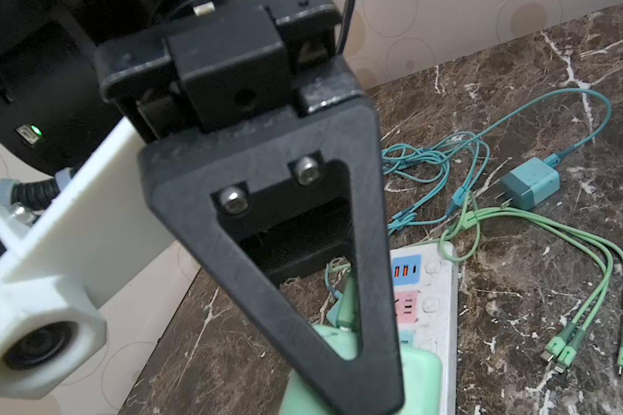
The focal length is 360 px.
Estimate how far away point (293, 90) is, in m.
0.104
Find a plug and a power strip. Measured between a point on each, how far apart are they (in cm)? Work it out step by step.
Plug: pixel (531, 183), depth ≈ 37.0 cm
Power strip: pixel (425, 275), depth ≈ 36.6 cm
Offset in the image plane ≈ 14.3 cm
Depth offset = 37.0 − 36.6 = 0.4 cm
Total distance = √(offset in the image plane² + depth offset²) = √(14.3² + 0.4²) = 14.3 cm
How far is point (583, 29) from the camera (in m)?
0.507
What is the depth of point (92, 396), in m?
0.542
